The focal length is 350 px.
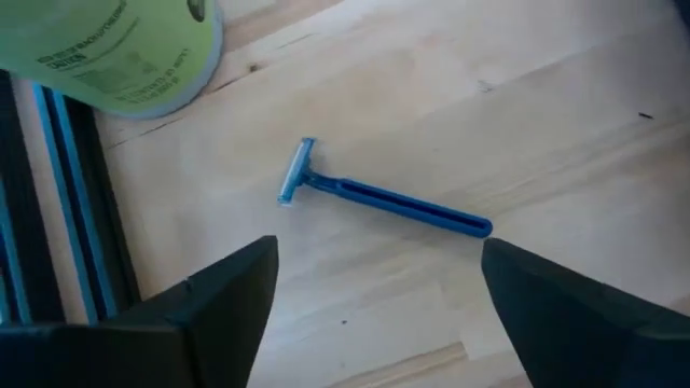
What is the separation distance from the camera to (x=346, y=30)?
22.1cm

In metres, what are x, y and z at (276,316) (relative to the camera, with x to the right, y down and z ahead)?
(-0.042, 0.070, 0.206)

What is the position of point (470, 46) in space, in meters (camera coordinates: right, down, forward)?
(0.074, -0.091, 0.210)

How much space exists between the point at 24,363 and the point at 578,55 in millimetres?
255

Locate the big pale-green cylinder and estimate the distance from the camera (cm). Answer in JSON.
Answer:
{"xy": [108, 54], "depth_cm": 15.4}

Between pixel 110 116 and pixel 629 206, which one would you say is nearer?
pixel 629 206

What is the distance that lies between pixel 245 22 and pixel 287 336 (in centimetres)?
20.2

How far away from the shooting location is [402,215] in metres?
0.197

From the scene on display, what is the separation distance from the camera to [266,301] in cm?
9.8

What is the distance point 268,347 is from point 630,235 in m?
0.211

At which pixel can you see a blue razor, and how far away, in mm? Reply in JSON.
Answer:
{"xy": [384, 199], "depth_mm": 200}

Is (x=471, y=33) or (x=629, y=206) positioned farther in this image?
(x=471, y=33)

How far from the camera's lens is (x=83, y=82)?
0.163 meters

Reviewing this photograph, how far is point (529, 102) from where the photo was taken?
0.662 feet

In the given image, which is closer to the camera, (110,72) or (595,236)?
(110,72)

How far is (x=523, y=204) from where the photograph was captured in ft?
0.644

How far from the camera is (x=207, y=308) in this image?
65 millimetres

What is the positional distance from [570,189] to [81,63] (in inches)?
9.88

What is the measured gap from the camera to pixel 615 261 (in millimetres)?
187
